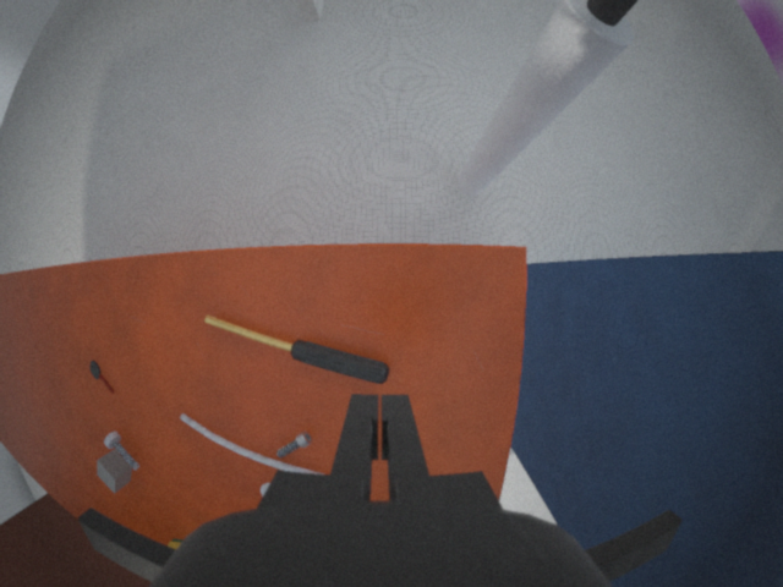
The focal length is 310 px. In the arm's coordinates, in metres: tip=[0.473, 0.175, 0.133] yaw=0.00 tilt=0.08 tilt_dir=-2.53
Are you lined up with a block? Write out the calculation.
Block: pixel (114, 470)
Going straight down, the gripper lands at: (388, 357)
Gap right in the image ≈ -0.331 m
Gap up in the image ≈ -0.169 m
Image right, in the arm's axes = (cos(yaw), sin(yaw)) = (cos(0.00), sin(0.00)) = (1.000, 0.000)
Image up, in the arm's axes = (-sin(yaw), cos(yaw)) = (0.000, 1.000)
Move = gap right × image right + gap up × image up = -0.331 × (1.000, 0.000) + (-0.169) × (0.000, 1.000) = (-0.331, -0.169) m
Target = tip + move = (0.473, 0.175) + (-0.331, -0.169) = (0.142, 0.006) m
Distance to move = √((-0.331)² + (-0.169)²) = 0.372 m
Lined up (within 0.02 m)? 0.372 ≥ 0.02, so no
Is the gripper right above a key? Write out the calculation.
Key: pixel (98, 374)
Going straight down, the gripper lands at: (388, 357)
Gap right in the image ≈ -0.338 m
Gap up in the image ≈ -0.051 m
Image right, in the arm's axes = (cos(yaw), sin(yaw)) = (cos(0.00), sin(0.00)) = (1.000, 0.000)
Image up, in the arm's axes = (-sin(yaw), cos(yaw)) = (0.000, 1.000)
Move = gap right × image right + gap up × image up = -0.338 × (1.000, 0.000) + (-0.051) × (0.000, 1.000) = (-0.338, -0.051) m
Target = tip + move = (0.473, 0.175) + (-0.338, -0.051) = (0.135, 0.124) m
Distance to move = √((-0.338)² + (-0.051)²) = 0.342 m
Lined up (within 0.02 m)? 0.342 ≥ 0.02, so no
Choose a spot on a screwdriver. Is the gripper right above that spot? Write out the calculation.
Screwdriver: pixel (316, 354)
Going straight down, the gripper lands at: (388, 357)
Gap right in the image ≈ -0.050 m
Gap up in the image ≈ 0.006 m
Image right, in the arm's axes = (cos(yaw), sin(yaw)) = (cos(0.00), sin(0.00)) = (1.000, 0.000)
Image up, in the arm's axes = (-sin(yaw), cos(yaw)) = (0.000, 1.000)
Move = gap right × image right + gap up × image up = -0.050 × (1.000, 0.000) + 0.006 × (0.000, 1.000) = (-0.050, 0.006) m
Target = tip + move = (0.473, 0.175) + (-0.050, 0.006) = (0.423, 0.181) m
Distance to move = √((-0.050)² + 0.006²) = 0.050 m
Lined up (within 0.02 m)? 0.050 ≥ 0.02, so no
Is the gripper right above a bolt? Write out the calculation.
Bolt: pixel (301, 440)
Going straight down, the gripper lands at: (388, 357)
Gap right in the image ≈ -0.068 m
Gap up in the image ≈ -0.069 m
Image right, in the arm's axes = (cos(yaw), sin(yaw)) = (cos(0.00), sin(0.00)) = (1.000, 0.000)
Image up, in the arm's axes = (-sin(yaw), cos(yaw)) = (0.000, 1.000)
Move = gap right × image right + gap up × image up = -0.068 × (1.000, 0.000) + (-0.069) × (0.000, 1.000) = (-0.068, -0.069) m
Target = tip + move = (0.473, 0.175) + (-0.068, -0.069) = (0.405, 0.106) m
Distance to move = √((-0.068)² + (-0.069)²) = 0.097 m
Lined up (within 0.02 m)? 0.097 ≥ 0.02, so no
